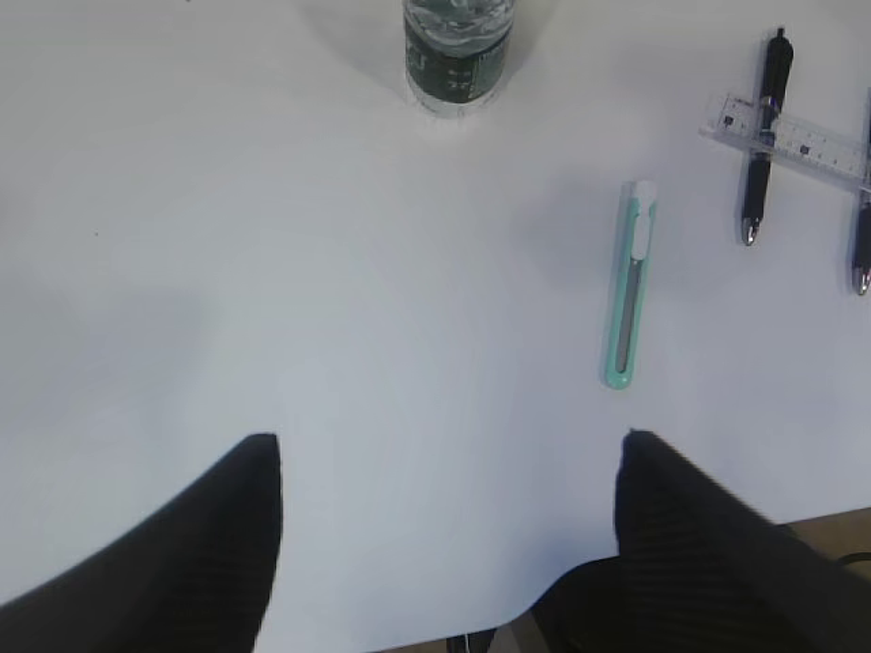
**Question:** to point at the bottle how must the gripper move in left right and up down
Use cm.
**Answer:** Roughly 0.6 centimeters right and 7.7 centimeters up.

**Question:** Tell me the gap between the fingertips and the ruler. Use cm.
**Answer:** Looks like 40.8 centimeters.

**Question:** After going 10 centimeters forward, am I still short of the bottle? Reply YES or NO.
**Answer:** YES

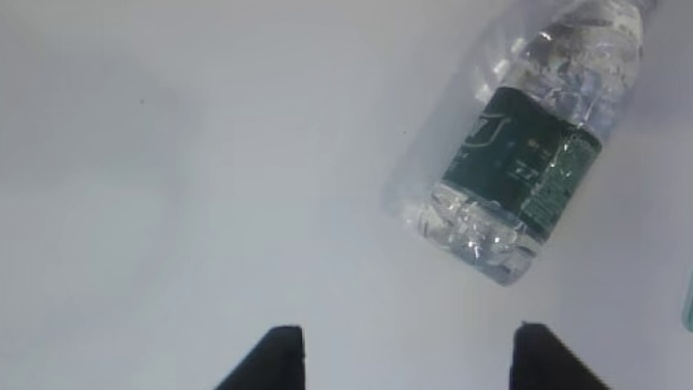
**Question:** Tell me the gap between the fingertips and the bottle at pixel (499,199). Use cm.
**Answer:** Looks like 19.6 centimeters.

